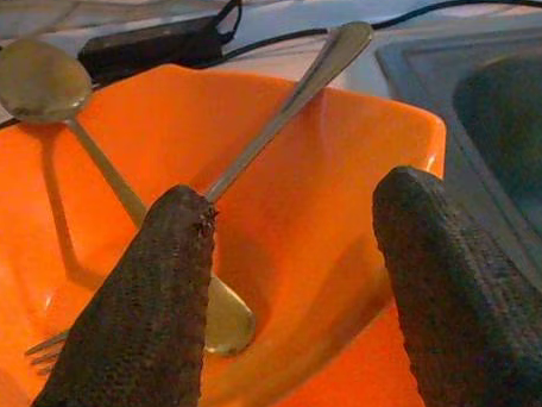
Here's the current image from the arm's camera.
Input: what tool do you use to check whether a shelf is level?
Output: A spirit level
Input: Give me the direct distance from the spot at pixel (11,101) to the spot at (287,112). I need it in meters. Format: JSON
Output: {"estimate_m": 0.129}
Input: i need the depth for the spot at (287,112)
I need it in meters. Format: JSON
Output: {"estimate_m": 0.208}
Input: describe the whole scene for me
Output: A large orange bowl sits on a light counter with a fork and a spoon in it. Two dark textured gripper fingers reach in from the bottom of the view. A sink is at the right, and a black box and cable lie behind the bowl.
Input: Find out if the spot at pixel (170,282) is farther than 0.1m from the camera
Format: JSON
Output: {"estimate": false}
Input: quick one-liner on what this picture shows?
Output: A gripper with dark textured fingers is reaching over an orange bowl holding metal cutlery, next to a sink.
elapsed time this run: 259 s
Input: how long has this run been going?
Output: 259 seconds
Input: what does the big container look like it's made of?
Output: Smooth, shiny plastic
